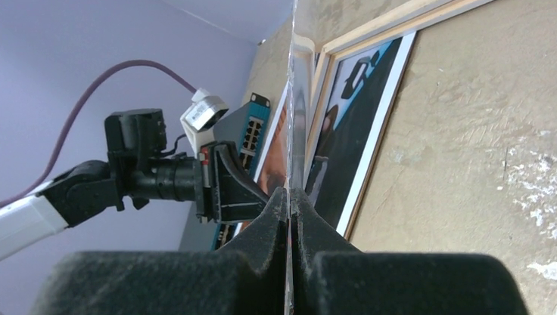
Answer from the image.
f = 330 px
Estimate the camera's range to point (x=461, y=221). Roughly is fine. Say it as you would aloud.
Twenty-two centimetres.
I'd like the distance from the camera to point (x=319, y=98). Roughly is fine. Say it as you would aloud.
Forty-six centimetres.
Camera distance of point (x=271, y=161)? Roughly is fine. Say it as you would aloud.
Fifty-five centimetres.
